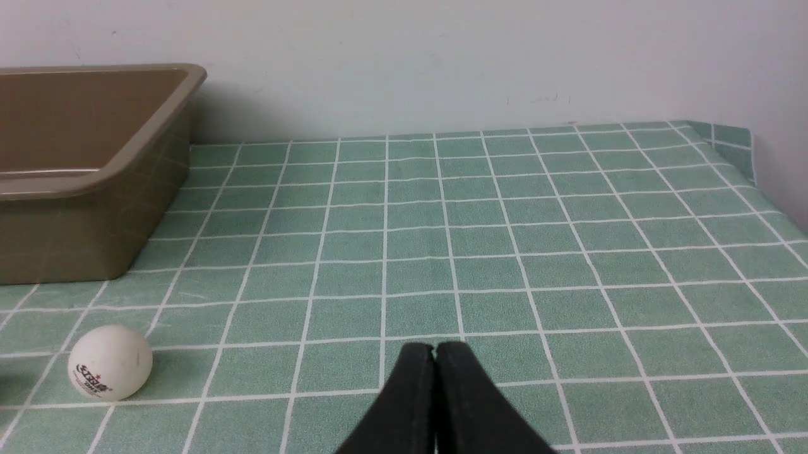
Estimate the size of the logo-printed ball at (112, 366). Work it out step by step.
True span ≈ 4.0 cm
Edge pixels: (82, 336), (137, 391)
Span in the image = √((137 - 82)² + (391 - 336)²) = 78 px
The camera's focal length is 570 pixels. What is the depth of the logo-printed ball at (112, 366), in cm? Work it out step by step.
Distance = focal length · true span / span in the image = 570 · 4.0 / 78 = 29.2 cm
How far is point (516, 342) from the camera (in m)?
0.34
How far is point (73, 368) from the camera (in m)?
0.29
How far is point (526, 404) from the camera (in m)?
0.30
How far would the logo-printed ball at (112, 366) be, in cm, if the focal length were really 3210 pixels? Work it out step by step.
Distance = focal length · true span / span in the image = 3210 · 4.0 / 78 = 164.6 cm
